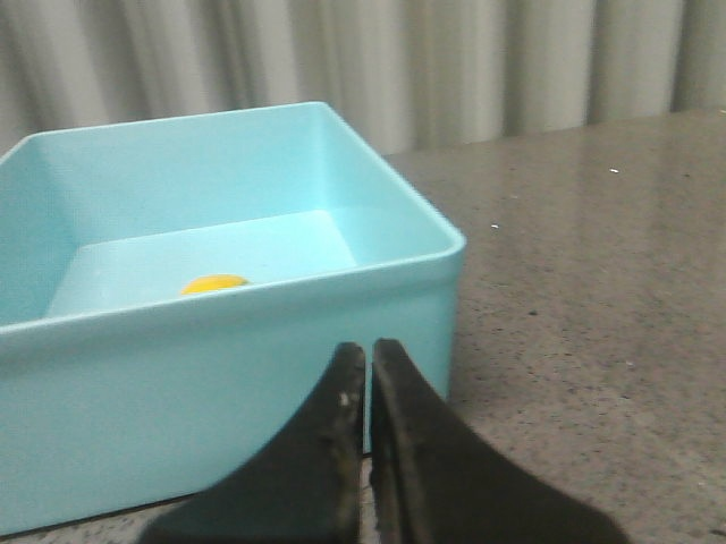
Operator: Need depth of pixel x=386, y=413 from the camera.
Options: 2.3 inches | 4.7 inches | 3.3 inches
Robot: 3.3 inches
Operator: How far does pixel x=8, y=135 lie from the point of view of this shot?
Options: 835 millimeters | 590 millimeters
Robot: 590 millimeters
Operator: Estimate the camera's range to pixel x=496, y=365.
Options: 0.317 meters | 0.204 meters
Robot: 0.317 meters
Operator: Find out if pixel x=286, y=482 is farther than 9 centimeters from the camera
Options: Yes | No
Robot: No
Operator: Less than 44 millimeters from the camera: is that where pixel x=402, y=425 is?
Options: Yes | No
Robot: No
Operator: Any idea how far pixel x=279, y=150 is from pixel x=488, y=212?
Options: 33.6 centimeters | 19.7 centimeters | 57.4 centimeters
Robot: 19.7 centimeters
